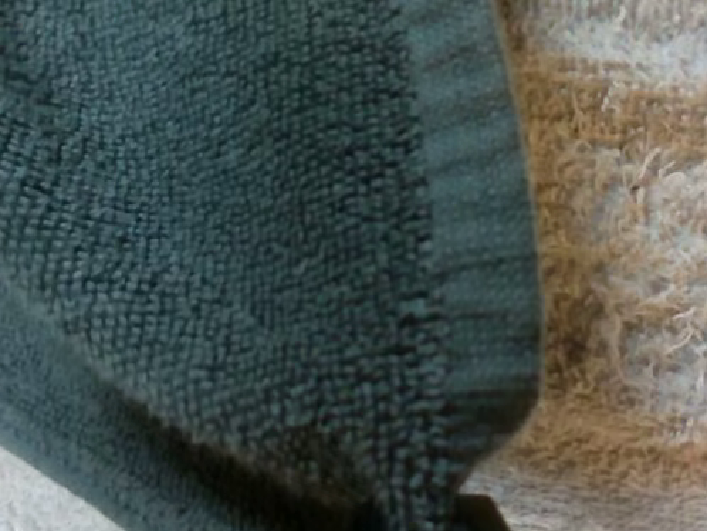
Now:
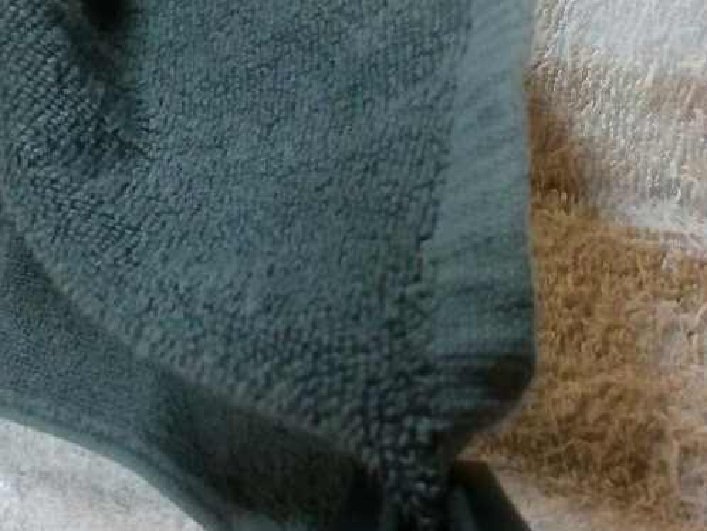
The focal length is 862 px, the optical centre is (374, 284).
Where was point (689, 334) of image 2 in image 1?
[633, 189]
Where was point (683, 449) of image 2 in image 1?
[626, 325]
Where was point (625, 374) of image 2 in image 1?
[558, 241]
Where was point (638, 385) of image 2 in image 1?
[573, 254]
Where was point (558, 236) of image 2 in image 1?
hidden
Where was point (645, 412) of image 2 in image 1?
[581, 285]
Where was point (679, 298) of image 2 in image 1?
[622, 146]
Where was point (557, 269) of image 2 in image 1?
hidden
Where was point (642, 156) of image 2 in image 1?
out of view
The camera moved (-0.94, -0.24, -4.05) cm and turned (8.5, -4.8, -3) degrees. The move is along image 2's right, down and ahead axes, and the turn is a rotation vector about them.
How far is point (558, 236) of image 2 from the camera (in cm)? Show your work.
Match in image 1: hidden, so can't triangulate
Depth by eye: about 21.6 cm
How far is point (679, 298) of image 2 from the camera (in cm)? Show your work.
Match in image 1: (622, 146)
Lens distortion: small
Without the rotation = (622, 146) rotated by (-8.5, 4.8, 3) degrees = (703, 288)
Parallax in x = 703 - 679 = 24 px
Pixels from centre = 703 - 374 = 329 px
Depth = (focal length * move right - pixels from centre * move ahead) / parallax = (862 * (-0.94) - 329 * (-4.05)) / 24 = (-810.28 - (-1332.45)) / 24 = 522.17 / 24 = 21.8 cm
